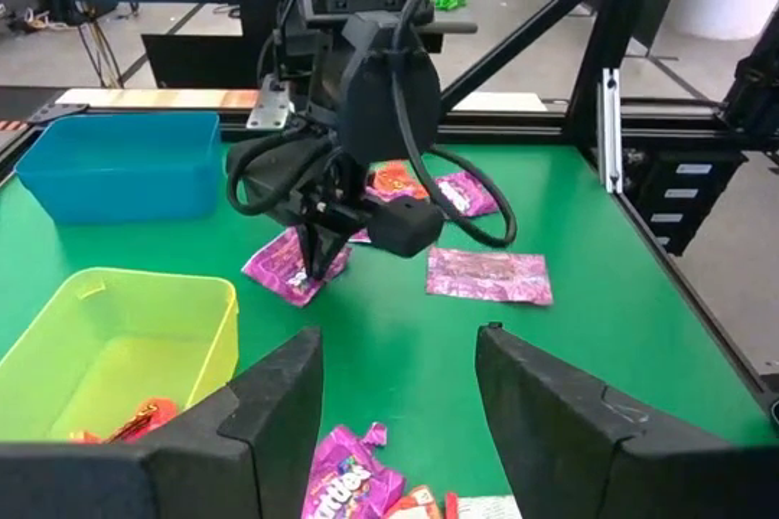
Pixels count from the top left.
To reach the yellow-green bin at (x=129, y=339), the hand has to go left.
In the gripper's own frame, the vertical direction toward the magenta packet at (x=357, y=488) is down.
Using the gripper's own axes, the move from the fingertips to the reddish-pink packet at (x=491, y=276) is 11.2 centimetres right, 10.3 centimetres down and 30.9 centimetres forward.
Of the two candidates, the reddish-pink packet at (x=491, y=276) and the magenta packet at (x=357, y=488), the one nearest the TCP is the magenta packet.
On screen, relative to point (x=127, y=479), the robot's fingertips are higher.
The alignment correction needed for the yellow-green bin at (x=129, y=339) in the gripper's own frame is 19.4 centimetres left and 12.8 centimetres down.
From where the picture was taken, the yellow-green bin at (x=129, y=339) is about 37.1 centimetres away.
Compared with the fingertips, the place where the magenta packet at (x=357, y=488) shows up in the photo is lower.
